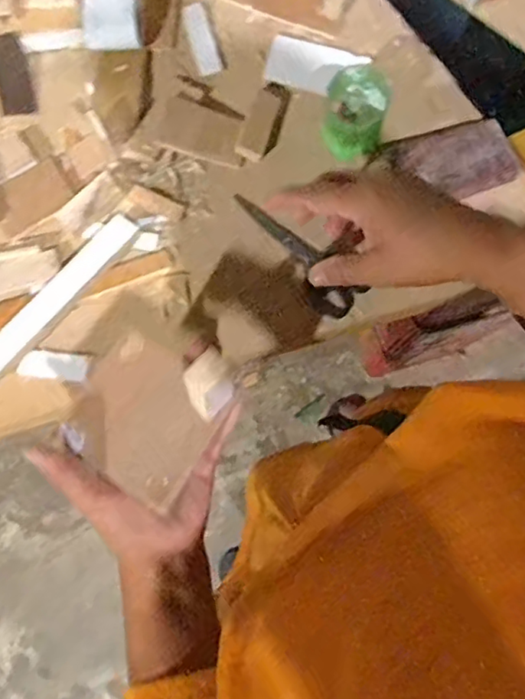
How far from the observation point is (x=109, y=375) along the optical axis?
0.450 meters

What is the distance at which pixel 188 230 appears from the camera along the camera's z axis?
58.3 cm

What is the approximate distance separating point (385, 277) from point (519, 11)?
39.8cm

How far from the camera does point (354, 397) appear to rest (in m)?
1.435

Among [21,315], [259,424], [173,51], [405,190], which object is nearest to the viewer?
[405,190]

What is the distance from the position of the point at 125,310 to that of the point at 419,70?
380mm

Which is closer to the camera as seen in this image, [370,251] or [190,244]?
[370,251]

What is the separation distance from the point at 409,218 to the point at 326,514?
0.197 metres

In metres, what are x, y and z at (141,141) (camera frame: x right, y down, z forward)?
(-0.119, -0.203, 0.583)

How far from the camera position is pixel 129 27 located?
0.579 m

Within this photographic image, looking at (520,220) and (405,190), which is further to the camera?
(520,220)

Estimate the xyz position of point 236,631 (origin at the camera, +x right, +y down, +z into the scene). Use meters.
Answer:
(-0.014, 0.154, 0.332)

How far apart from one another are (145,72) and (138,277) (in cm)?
22.2

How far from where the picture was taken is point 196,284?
1.870 feet

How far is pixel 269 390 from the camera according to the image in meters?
1.416

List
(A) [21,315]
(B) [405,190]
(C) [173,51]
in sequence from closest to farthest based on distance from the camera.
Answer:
1. (B) [405,190]
2. (A) [21,315]
3. (C) [173,51]

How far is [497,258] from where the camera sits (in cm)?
39.0

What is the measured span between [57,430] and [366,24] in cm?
50.6

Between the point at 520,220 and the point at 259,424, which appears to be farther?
the point at 259,424

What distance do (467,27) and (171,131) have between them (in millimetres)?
339

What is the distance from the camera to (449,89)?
0.604 meters

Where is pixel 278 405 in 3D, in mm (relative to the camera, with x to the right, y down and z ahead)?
(37, 131, 1403)

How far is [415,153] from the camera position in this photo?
1.853 ft
